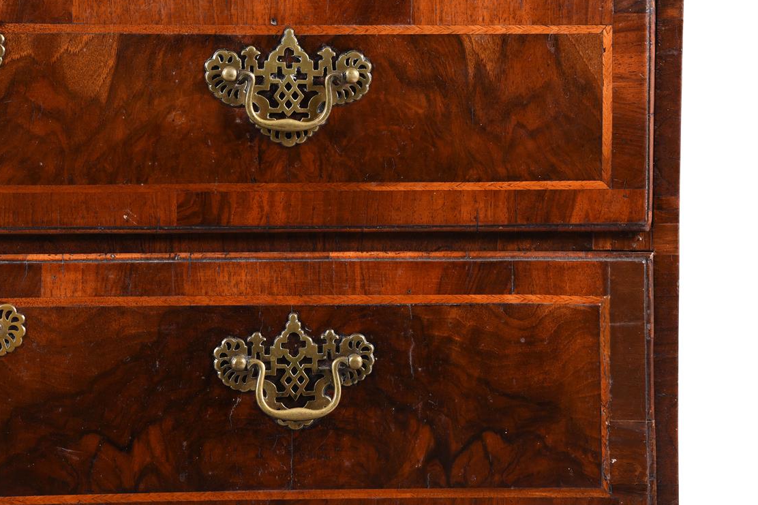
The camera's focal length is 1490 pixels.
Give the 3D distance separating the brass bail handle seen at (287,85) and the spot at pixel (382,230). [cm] 12.3cm
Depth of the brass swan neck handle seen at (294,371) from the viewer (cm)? 107.0cm
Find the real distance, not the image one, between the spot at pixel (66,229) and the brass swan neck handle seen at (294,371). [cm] 19.3cm
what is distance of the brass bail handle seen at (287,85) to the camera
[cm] 105.1cm
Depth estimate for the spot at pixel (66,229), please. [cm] 105.4cm
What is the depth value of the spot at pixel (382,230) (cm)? 106.3cm
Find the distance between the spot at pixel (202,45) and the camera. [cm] 105.0cm
